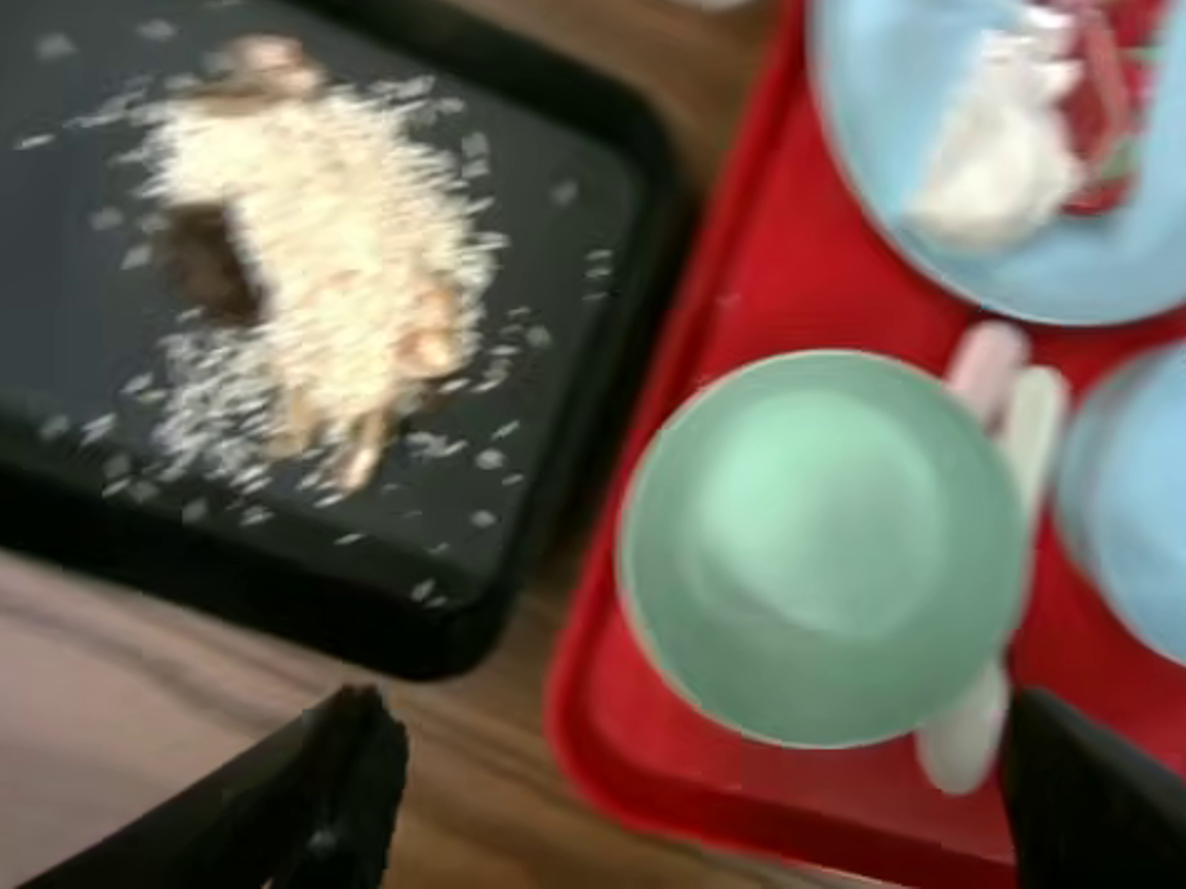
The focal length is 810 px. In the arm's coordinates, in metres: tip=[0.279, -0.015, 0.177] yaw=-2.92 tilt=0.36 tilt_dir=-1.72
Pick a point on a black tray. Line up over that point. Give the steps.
Black tray: at (53, 315)
Where the gripper would land: (632, 498)
Gap right in the image ~ -0.178 m
Gap up in the image ~ 0.053 m
Image right, in the arm's axes = (cos(yaw), sin(yaw)) = (cos(-2.92), sin(-2.92)) = (-0.976, -0.220)
Image up, in the arm's axes = (-sin(yaw), cos(yaw)) = (0.220, -0.976)
Move = gap right * image right + gap up * image up = -0.178 * (-0.976, -0.220) + 0.053 * (0.220, -0.976) = (0.185, -0.013) m
Target = tip + move = (0.279, -0.015) + (0.185, -0.013) = (0.464, -0.028) m
Distance to move = sqrt(0.185**2 + (-0.013)**2) = 0.185 m
Already lined up (within 0.02 m)? 0.185 >= 0.02, so no
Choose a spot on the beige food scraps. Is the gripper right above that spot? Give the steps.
Beige food scraps: at (315, 240)
Where the gripper would land: (632, 498)
Gap right in the image ~ -0.096 m
Gap up in the image ~ 0.077 m
Image right, in the arm's axes = (cos(yaw), sin(yaw)) = (cos(-2.92), sin(-2.92)) = (-0.976, -0.220)
Image up, in the arm's axes = (-sin(yaw), cos(yaw)) = (0.220, -0.976)
Move = gap right * image right + gap up * image up = -0.096 * (-0.976, -0.220) + 0.077 * (0.220, -0.976) = (0.111, -0.054) m
Target = tip + move = (0.279, -0.015) + (0.111, -0.054) = (0.390, -0.069) m
Distance to move = sqrt(0.111**2 + (-0.054)**2) = 0.123 m
Lined up (within 0.02 m)? 0.123 >= 0.02, so no
